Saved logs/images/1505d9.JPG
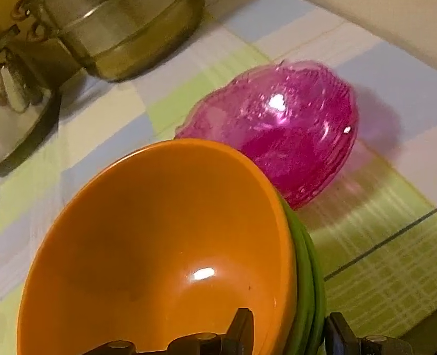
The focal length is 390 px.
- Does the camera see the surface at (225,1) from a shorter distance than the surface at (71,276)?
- No.
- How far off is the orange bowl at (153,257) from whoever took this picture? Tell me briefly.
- The depth is 20.1 centimetres.
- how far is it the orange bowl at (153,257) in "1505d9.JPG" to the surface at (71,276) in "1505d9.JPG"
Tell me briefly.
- Close to 4.5 centimetres.
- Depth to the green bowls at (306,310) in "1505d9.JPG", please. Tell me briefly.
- Approximately 11.3 centimetres.
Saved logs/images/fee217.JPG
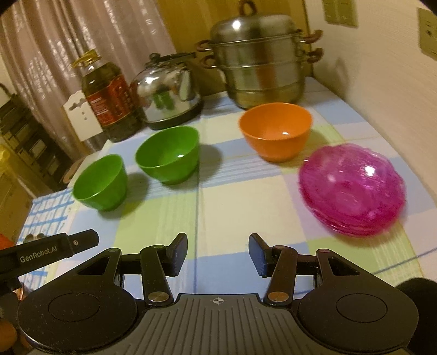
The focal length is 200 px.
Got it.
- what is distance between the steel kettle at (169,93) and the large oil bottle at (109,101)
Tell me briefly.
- ~21.2 centimetres
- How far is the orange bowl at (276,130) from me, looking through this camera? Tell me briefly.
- It's 44.5 centimetres away.
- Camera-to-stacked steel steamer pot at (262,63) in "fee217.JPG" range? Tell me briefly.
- Its depth is about 44.9 centimetres.
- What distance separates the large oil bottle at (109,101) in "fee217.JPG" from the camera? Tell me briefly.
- Roughly 56.9 centimetres from the viewpoint.
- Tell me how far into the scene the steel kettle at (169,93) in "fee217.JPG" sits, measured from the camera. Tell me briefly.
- Roughly 57.2 centimetres from the viewpoint.
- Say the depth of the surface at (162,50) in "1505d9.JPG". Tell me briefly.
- 63.0 centimetres from the camera.
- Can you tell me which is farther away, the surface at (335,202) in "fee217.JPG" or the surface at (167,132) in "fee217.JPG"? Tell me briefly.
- The surface at (167,132) in "fee217.JPG" lies farther out.
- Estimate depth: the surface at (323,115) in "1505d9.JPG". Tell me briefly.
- Close to 33.6 centimetres.
